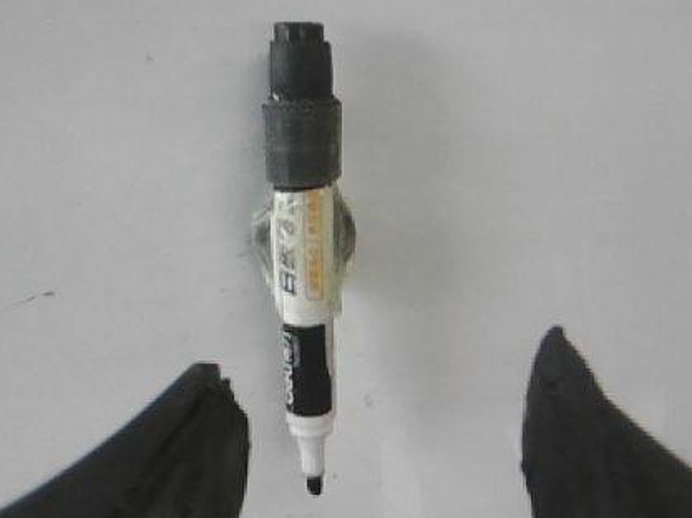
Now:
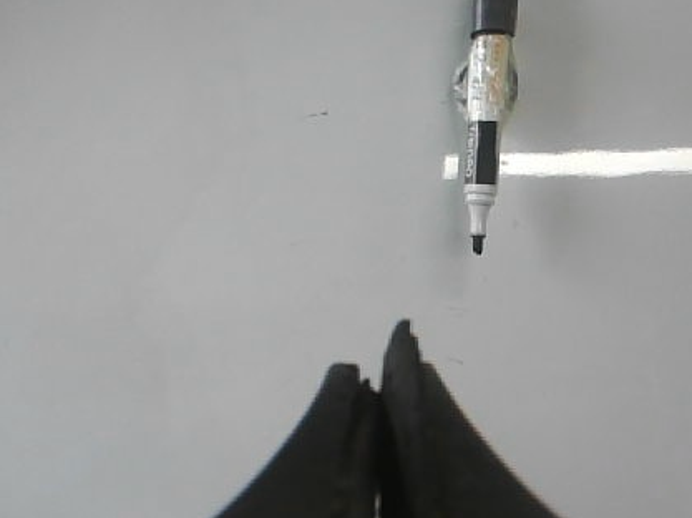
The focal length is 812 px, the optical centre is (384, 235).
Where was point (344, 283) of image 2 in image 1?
hidden
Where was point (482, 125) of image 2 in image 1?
[301, 333]
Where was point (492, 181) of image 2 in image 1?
[324, 409]
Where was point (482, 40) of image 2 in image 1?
[286, 200]
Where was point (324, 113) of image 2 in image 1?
[47, 295]
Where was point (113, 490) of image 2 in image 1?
out of view
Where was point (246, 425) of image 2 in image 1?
out of view
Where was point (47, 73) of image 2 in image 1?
out of view
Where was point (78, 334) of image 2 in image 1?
out of view
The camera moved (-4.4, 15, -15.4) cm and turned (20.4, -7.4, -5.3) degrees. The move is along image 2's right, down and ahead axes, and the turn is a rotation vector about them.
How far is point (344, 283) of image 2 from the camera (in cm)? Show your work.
Match in image 1: hidden, so can't triangulate
Depth by eye ≈ 38.2 cm
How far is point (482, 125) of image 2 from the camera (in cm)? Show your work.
Match in image 1: (301, 333)
Lens distortion: small
With the camera's turn undone = (301, 333) rotated by (-20.4, 7.4, 5.3) degrees = (380, 648)
Disparity in y = 648 - 125 = 523 px
Pixels from centre = 648 - 235 = 413 px
Depth = (focal length * move down - pixels from centre * move ahead) / disparity = (812 * 15 - 413 * (-15.4)) / 523 = (12180 - (-6360.2)) / 523 = 18540.2 / 523 = 35.4 cm
